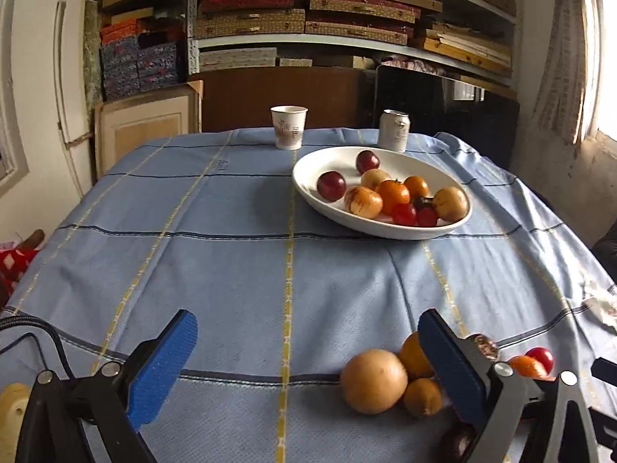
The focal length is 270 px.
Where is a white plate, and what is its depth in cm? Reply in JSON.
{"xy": [311, 172], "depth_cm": 39.6}
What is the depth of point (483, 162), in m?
0.552
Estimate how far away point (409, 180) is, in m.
0.352
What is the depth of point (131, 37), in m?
0.954
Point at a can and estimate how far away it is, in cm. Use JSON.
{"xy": [393, 131], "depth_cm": 52.4}
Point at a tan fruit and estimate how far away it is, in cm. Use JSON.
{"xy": [373, 381], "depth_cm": 14.6}
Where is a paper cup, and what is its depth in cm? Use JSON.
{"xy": [289, 128], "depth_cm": 50.9}
